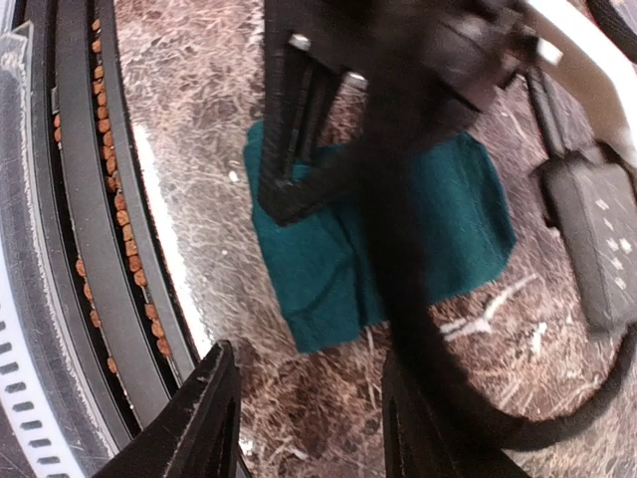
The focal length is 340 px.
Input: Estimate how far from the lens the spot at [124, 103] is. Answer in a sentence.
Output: The estimated depth of the spot at [124, 103] from the camera is 146 mm.
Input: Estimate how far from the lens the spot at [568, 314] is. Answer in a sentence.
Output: The estimated depth of the spot at [568, 314] from the camera is 163 mm.
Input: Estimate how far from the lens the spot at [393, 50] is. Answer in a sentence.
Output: The estimated depth of the spot at [393, 50] from the camera is 65 mm.
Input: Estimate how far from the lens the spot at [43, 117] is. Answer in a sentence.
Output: The estimated depth of the spot at [43, 117] from the camera is 140 mm.
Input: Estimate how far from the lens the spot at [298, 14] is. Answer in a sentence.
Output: The estimated depth of the spot at [298, 14] from the camera is 77 mm.
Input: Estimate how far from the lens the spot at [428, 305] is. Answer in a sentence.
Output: The estimated depth of the spot at [428, 305] from the camera is 152 mm.
